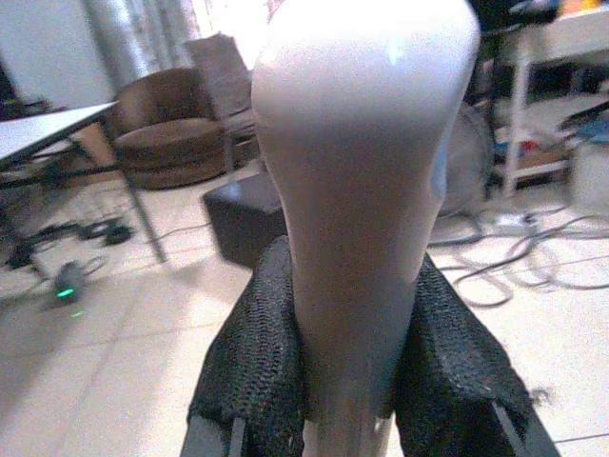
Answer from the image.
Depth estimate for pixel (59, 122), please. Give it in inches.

I'd estimate 43.9in.

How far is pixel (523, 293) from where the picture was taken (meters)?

Around 1.066m.

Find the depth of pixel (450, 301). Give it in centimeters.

The camera is 6.8cm from pixel (450, 301).

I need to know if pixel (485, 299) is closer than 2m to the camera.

yes

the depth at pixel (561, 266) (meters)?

Somewhere near 1.130m.

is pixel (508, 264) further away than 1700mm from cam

no

